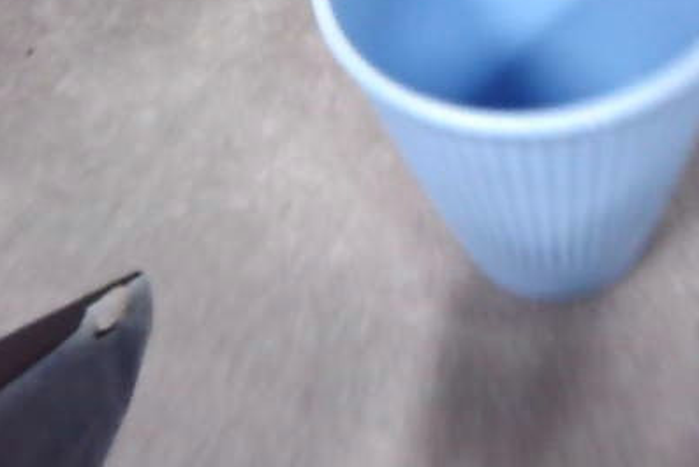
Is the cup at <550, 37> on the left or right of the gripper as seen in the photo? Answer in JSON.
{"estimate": "right"}

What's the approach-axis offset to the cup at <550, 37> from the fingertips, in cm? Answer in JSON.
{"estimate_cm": 9.1}

